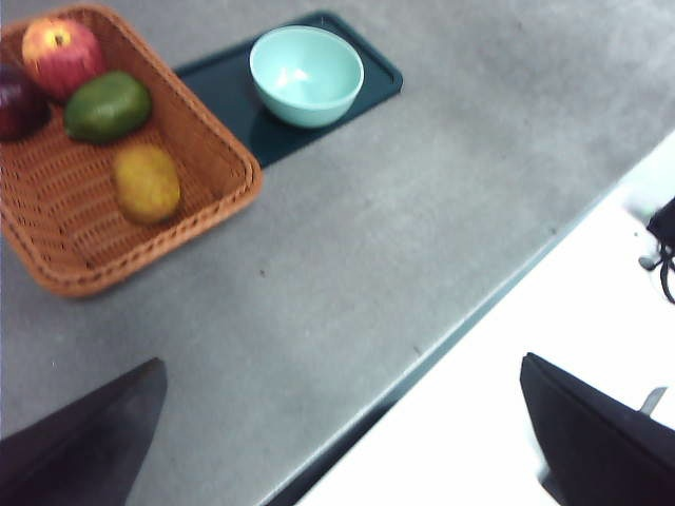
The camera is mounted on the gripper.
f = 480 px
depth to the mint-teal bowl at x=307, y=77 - 22.3 in
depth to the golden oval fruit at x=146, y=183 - 16.1 in
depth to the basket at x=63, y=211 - 17.1 in
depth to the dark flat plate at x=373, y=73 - 23.8 in
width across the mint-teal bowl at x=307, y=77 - 4.9 in
